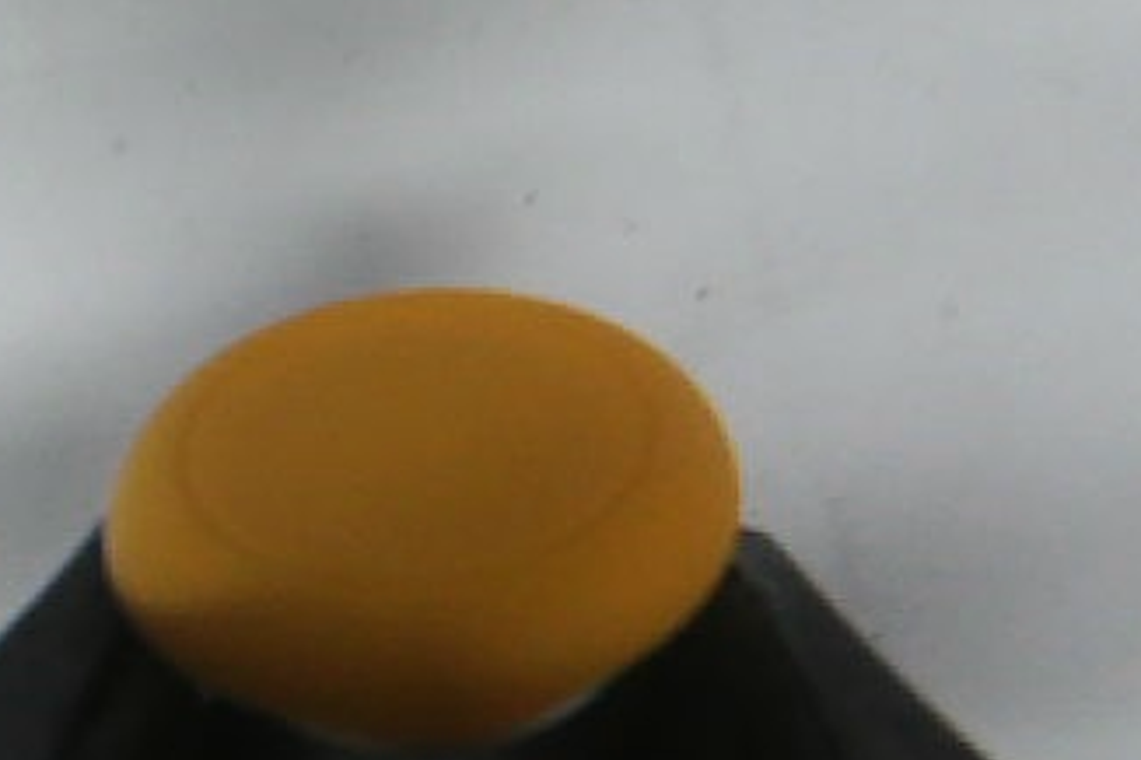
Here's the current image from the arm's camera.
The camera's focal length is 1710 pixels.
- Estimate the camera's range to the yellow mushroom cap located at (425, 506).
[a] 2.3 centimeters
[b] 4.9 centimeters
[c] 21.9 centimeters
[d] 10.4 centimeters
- [d]
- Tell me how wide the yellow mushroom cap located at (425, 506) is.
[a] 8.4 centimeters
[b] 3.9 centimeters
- [b]
